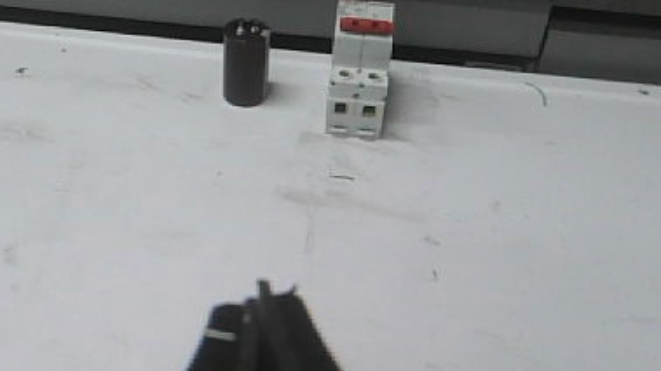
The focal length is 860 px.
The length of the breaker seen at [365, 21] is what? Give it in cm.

8.3

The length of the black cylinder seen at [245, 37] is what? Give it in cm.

5.6

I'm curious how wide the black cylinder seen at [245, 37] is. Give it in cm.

2.8

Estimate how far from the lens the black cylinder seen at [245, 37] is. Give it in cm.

53.2

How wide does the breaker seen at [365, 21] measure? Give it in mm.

34

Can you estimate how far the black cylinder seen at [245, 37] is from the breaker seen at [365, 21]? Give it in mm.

76

